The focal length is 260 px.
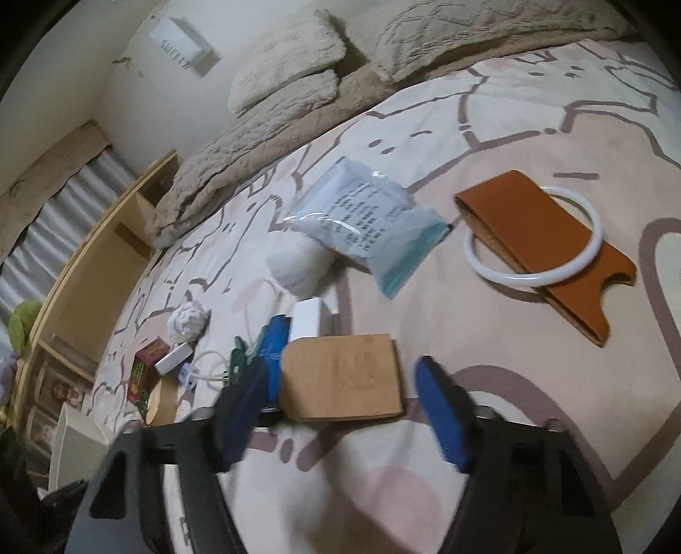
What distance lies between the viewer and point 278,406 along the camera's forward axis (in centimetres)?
12.3

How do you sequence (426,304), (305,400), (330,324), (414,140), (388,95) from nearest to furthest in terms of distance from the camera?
(305,400)
(426,304)
(330,324)
(414,140)
(388,95)

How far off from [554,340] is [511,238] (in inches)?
2.00

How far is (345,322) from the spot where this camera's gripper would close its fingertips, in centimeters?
3.3

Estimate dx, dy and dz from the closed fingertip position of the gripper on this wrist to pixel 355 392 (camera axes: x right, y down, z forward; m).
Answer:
(0.004, 0.007, -0.018)

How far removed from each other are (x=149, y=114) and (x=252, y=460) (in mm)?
1442

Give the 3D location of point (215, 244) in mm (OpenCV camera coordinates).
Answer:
(-245, -94, 461)

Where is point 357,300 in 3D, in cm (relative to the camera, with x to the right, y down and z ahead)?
(0.9, 0.4, 16.2)

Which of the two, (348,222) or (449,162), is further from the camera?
(449,162)

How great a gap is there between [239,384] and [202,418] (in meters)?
0.02

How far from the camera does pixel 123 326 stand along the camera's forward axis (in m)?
0.62

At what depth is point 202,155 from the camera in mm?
622

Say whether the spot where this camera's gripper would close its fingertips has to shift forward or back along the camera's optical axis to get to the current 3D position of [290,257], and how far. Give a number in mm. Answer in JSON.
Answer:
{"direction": "forward", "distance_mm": 50}

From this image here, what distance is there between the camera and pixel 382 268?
0.494 feet

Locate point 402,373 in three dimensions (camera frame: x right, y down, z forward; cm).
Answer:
(2.8, 3.7, 11.7)

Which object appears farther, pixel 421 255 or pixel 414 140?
pixel 414 140

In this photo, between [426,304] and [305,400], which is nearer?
[305,400]

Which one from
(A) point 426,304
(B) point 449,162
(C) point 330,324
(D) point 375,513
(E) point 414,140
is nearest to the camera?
(D) point 375,513

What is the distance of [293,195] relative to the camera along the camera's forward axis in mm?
330

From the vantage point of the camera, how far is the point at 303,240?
178mm

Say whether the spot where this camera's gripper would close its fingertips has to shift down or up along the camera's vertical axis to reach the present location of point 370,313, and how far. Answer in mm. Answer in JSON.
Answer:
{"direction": "up", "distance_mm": 25}

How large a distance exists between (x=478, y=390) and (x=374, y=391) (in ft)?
0.15

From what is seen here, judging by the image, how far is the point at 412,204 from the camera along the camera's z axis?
16.0 cm

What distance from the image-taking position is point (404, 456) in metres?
0.09

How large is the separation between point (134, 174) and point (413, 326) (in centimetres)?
163.0

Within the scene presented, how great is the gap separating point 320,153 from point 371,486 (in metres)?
0.43

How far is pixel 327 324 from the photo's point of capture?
15.1 cm
